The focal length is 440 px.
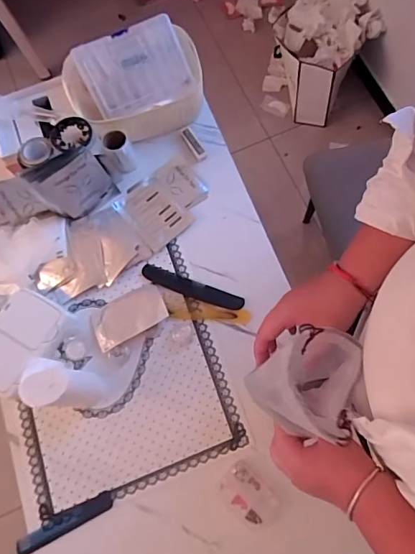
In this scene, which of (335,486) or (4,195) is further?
(4,195)

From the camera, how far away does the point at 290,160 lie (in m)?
1.525

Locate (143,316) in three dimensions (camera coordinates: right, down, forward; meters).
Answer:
(-0.089, 0.055, 0.671)

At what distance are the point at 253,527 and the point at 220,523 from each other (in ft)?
0.143

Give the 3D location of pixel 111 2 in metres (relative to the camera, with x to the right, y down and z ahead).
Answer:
(-0.384, -1.137, 1.825)

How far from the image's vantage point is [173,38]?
69.3 centimetres

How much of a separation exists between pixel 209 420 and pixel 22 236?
0.401m

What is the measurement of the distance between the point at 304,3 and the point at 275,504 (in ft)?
4.752

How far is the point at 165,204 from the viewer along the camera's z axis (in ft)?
2.378

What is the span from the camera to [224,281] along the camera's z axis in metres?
0.682

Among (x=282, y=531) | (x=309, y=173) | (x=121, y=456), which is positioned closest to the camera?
(x=282, y=531)

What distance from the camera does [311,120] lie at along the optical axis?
1555 millimetres

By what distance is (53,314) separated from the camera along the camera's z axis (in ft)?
2.247

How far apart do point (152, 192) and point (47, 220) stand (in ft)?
0.558

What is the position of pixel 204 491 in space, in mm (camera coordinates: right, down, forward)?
(1, 284, 610)

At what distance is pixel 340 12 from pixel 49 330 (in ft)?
4.381

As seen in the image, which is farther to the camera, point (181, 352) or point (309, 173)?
point (309, 173)

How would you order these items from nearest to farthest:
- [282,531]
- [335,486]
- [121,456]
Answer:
1. [335,486]
2. [282,531]
3. [121,456]

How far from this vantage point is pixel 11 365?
0.665 m

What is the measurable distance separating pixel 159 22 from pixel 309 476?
66.0 cm

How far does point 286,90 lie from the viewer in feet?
5.343

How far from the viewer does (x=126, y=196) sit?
74.2cm

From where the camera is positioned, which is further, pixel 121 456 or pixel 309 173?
pixel 309 173
